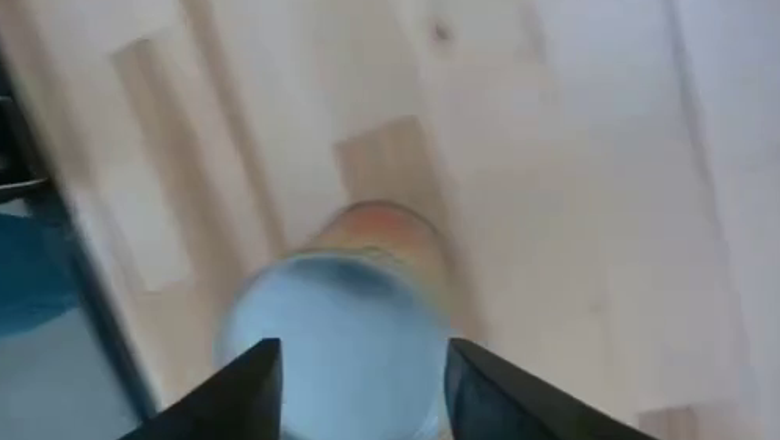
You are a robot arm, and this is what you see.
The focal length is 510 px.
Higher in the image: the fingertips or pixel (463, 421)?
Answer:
the fingertips
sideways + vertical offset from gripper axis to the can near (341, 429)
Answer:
left by 0.5cm, then down by 3.2cm
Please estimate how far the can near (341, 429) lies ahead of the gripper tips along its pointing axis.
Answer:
2.0cm
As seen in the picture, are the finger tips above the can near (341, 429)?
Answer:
yes
